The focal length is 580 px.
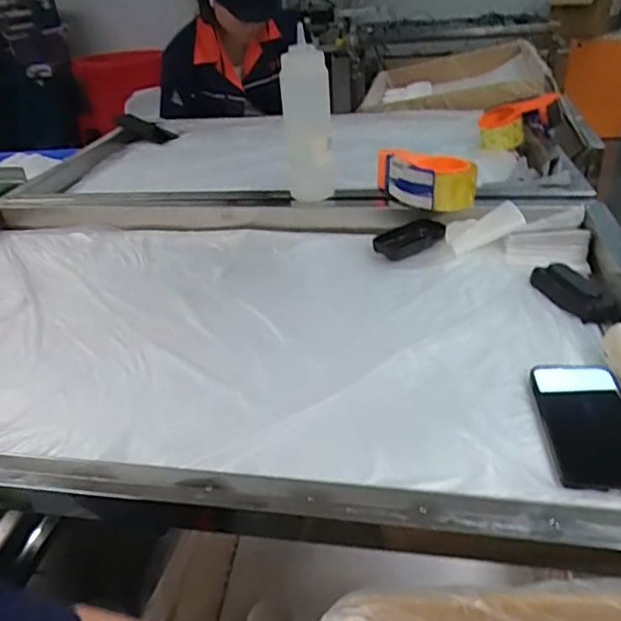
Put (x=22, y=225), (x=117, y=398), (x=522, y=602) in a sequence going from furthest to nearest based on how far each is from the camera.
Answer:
1. (x=22, y=225)
2. (x=117, y=398)
3. (x=522, y=602)

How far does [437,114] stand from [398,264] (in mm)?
757

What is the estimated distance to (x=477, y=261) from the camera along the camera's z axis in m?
0.786

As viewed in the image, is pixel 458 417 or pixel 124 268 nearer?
pixel 458 417

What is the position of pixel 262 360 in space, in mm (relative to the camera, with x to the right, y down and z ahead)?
(-52, 54, 623)

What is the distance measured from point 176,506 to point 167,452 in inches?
3.91

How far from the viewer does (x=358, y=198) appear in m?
0.952

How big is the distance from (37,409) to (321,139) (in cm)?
56.3

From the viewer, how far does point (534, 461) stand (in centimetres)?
47.6

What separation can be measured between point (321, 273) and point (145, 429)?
13.34 inches

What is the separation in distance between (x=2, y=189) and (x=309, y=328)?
31.38 inches

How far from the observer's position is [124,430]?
0.539 m

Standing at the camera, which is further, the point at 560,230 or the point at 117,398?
the point at 560,230

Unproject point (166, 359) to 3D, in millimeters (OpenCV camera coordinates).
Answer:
(-159, 54, 638)

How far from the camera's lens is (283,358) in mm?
624

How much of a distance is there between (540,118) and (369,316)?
77.5 cm

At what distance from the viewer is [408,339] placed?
2.086ft

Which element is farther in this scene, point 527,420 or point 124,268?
point 124,268

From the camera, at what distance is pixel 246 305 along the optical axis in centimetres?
72.4

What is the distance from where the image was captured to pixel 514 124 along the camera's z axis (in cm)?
122.1

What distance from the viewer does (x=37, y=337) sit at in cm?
67.5

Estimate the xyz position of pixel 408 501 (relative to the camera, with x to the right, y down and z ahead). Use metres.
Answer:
(0.068, 0.134, 0.404)

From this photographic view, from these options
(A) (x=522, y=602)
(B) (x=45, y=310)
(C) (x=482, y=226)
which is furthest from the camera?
(C) (x=482, y=226)
